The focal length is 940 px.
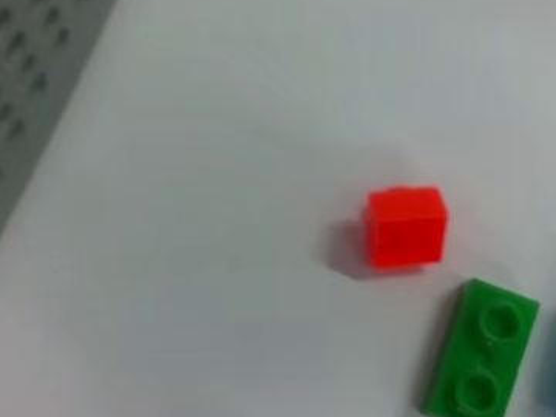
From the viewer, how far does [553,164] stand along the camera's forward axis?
0.735 feet

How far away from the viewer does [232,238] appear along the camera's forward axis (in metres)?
0.216

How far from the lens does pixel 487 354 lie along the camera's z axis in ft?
0.671

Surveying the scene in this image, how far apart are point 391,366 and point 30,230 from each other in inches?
3.45

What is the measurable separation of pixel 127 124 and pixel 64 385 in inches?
2.43

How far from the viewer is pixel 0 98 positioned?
0.164 meters

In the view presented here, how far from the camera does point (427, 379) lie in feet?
0.698

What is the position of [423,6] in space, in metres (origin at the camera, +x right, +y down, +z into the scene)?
(0.035, -0.049, 0.230)

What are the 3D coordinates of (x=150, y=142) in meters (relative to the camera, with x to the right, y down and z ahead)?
(-0.030, -0.015, 0.219)

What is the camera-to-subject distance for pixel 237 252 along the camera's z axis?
216 mm

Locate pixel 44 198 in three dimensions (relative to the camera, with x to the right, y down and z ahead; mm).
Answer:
(-54, -2, 215)

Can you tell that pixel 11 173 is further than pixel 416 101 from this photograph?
No

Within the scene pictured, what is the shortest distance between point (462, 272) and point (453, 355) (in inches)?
0.85

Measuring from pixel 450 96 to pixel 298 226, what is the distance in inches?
1.88

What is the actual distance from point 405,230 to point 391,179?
0.063 feet

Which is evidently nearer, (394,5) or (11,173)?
(11,173)

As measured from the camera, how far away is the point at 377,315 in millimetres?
215

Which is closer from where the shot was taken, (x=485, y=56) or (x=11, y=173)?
(x=11, y=173)

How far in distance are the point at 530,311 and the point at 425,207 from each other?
0.104 ft

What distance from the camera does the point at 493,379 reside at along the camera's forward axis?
203 mm

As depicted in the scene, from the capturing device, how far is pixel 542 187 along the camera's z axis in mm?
223
